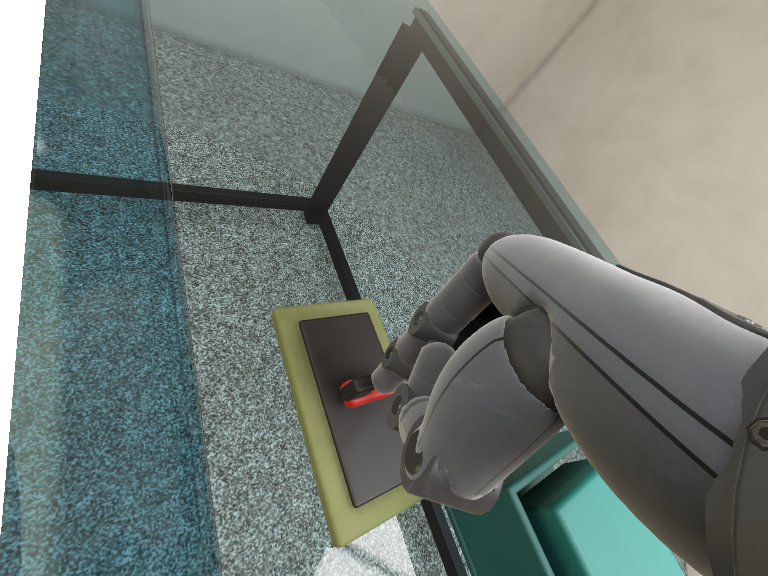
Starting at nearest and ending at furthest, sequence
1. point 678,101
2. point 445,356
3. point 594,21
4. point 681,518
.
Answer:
point 681,518 < point 445,356 < point 678,101 < point 594,21

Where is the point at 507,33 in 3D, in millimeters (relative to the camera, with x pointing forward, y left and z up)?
(2307, -810, 1669)

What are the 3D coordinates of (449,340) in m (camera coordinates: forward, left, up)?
(0.154, -0.029, -0.023)

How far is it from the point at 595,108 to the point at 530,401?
295.6cm

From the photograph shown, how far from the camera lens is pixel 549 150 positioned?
8.636 feet

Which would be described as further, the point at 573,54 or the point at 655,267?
the point at 573,54

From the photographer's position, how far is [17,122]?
12.8 cm

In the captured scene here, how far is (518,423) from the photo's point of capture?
81mm

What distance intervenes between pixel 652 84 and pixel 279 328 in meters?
2.84

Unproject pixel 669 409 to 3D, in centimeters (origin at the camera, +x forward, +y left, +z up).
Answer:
(5.1, -4.2, -1.8)

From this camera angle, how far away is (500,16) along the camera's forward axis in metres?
2.19

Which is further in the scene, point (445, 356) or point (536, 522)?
point (536, 522)

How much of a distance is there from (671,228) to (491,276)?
2.62m

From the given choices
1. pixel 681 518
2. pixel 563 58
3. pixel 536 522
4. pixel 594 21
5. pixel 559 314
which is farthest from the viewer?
pixel 563 58

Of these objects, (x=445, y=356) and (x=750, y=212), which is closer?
(x=445, y=356)

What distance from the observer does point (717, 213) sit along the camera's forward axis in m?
1.93

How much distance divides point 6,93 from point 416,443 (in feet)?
0.64

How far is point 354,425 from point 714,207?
2590 mm

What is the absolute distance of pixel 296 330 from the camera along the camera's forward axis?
0.696ft

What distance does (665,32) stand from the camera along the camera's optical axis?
6.760 feet

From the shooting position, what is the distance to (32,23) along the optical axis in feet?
0.51

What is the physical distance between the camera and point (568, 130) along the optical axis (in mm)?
2517
